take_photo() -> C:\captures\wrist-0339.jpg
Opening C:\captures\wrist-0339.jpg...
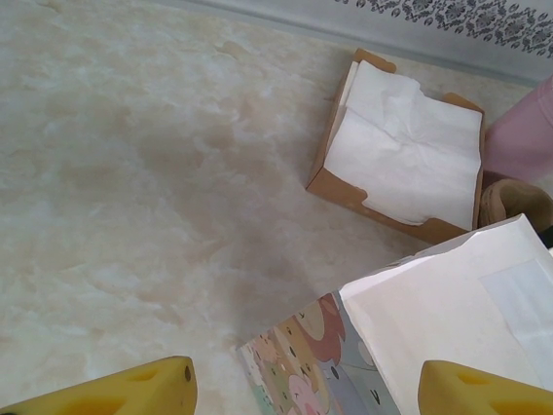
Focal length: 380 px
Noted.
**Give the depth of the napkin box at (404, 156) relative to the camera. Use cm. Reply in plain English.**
48.4 centimeters, roughly.

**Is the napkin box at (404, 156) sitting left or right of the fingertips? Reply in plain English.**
Hmm, right.

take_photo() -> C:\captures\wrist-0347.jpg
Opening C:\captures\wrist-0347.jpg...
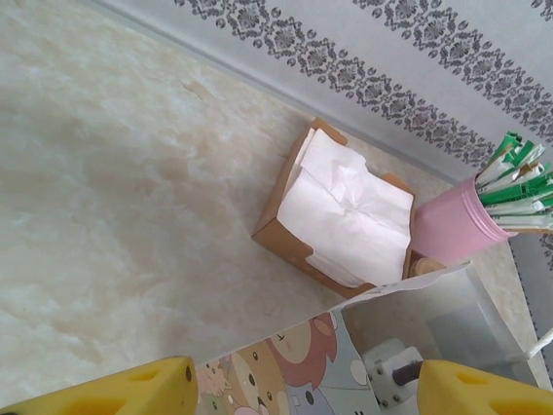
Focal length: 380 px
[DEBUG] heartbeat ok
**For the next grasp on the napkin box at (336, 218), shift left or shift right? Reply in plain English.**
My answer: right.

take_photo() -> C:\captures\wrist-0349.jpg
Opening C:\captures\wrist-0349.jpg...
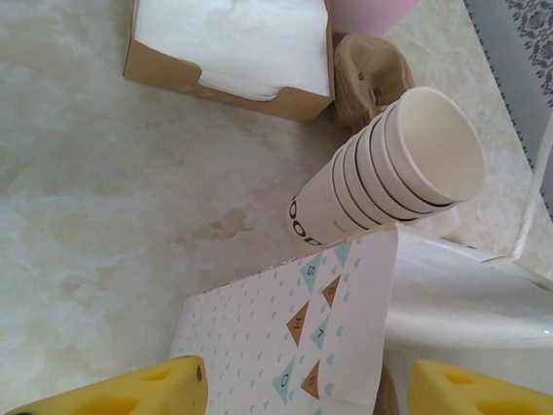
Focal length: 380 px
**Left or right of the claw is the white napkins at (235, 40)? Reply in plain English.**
Left, that's it.

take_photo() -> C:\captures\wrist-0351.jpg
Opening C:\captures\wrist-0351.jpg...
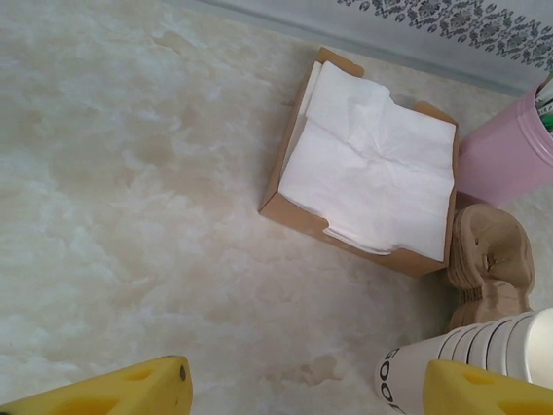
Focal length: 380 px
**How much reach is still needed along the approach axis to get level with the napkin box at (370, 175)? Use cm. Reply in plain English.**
Still 34.6 centimeters.

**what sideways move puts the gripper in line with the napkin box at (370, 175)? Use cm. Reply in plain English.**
Maybe 7.0 centimeters right.

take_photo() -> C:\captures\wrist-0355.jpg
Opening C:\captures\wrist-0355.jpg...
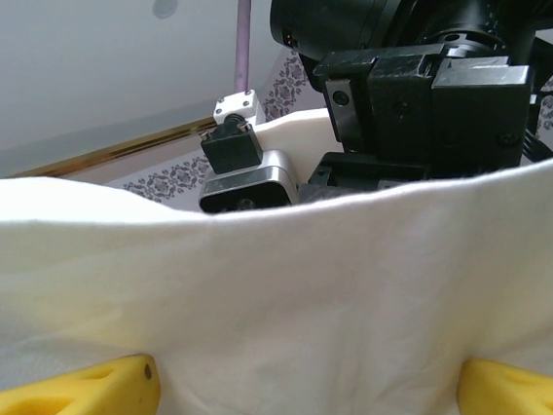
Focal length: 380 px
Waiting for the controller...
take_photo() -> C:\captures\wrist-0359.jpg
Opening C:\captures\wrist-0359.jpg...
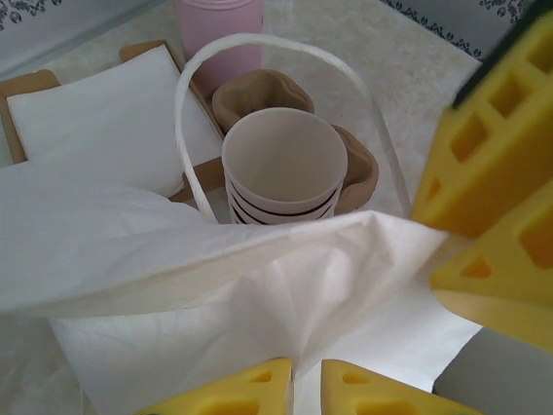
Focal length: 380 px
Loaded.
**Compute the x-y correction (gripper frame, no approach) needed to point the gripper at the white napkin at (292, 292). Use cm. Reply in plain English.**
Go 0.5 centimeters left and 0.9 centimeters up.

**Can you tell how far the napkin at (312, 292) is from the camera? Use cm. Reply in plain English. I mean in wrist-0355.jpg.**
About 8.0 centimeters.

